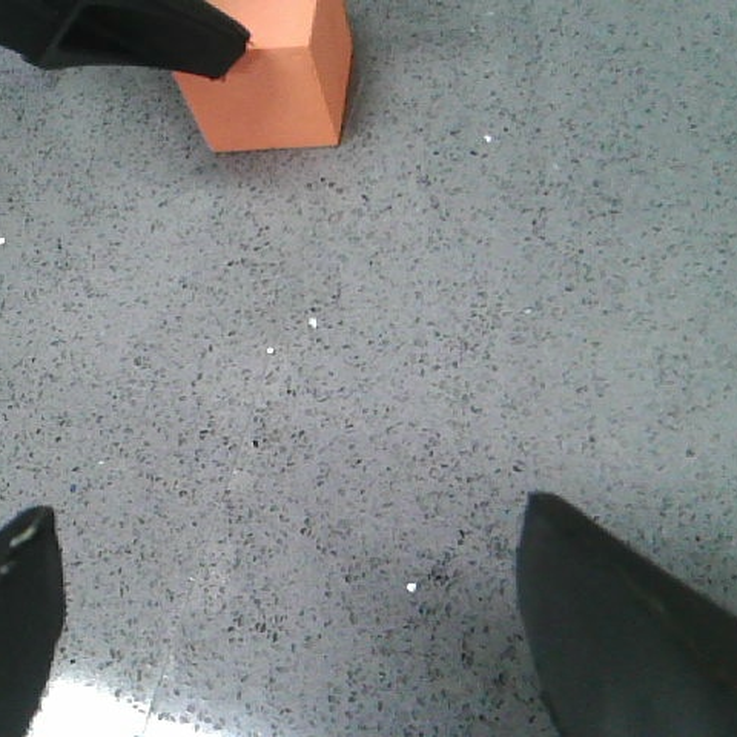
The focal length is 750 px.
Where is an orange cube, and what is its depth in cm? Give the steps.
Position in the image: (280, 99)
Edge pixels: (174, 76), (347, 76)
Size in the image = 347 - 174 = 173 px
True size ~ 8.1 cm
Distance from the camera = focal length * true size / size in the image = 750 * 8.1 / 173 = 35.1 cm
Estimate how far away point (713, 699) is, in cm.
6.8
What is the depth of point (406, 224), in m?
0.319
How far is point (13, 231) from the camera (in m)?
0.368
